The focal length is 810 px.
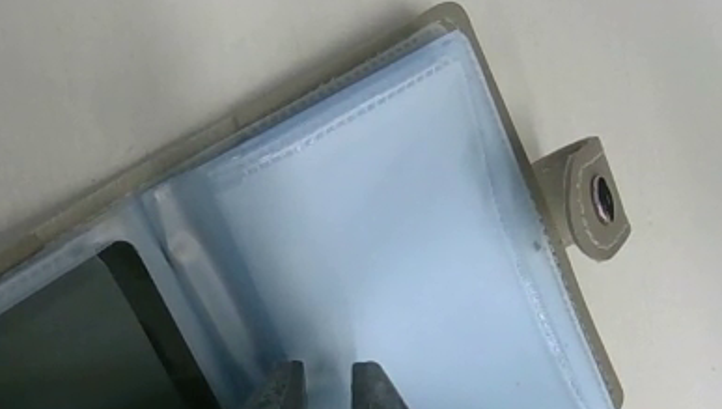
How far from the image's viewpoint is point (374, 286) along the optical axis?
0.506 ft

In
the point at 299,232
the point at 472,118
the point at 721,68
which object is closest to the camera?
the point at 299,232

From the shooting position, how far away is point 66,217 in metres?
0.129

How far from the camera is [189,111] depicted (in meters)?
0.146

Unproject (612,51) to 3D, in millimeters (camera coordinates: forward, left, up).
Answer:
(225, -68, 41)

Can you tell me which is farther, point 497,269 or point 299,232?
point 497,269

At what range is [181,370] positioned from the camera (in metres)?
0.134

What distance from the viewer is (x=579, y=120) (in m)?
0.214

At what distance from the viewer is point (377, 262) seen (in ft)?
0.507

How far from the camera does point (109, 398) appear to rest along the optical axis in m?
0.126

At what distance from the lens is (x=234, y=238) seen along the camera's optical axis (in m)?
0.140

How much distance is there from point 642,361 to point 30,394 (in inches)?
6.57

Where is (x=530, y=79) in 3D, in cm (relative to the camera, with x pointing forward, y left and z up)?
(20.3, -4.2, 3.0)

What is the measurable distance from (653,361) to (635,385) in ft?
0.037

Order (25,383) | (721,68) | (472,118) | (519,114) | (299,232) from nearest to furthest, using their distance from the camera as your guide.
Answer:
(25,383) → (299,232) → (472,118) → (519,114) → (721,68)

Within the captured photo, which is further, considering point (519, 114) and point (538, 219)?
point (519, 114)

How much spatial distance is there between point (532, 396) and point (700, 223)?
0.104m

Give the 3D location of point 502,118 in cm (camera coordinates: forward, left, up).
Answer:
(18.6, -3.2, 1.9)

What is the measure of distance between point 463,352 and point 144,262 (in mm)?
69

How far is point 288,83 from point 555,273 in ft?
0.233

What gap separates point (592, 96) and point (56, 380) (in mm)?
155

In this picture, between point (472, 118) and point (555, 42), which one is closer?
point (472, 118)

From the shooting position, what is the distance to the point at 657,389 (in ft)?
0.744
